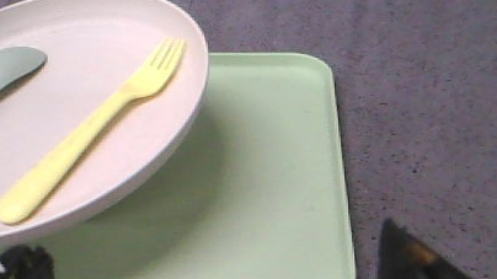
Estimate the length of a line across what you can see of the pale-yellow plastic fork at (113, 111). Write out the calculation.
Physical span ~ 15.9 cm
Endpoints: (2, 220), (184, 44)
Apparent span = sqrt((184 - 2)**2 + (220 - 44)**2) = 253 px
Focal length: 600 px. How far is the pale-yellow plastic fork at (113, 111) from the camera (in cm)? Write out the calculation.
Distance from the camera = focal length * physical span / apparent span = 600 * 15.9 / 253 = 37.7 cm
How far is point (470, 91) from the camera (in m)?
0.475
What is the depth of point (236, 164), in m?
0.419
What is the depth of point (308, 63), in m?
0.506
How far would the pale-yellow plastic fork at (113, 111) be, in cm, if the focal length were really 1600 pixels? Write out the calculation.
Distance from the camera = focal length * physical span / apparent span = 1600 * 15.9 / 253 = 100.6 cm
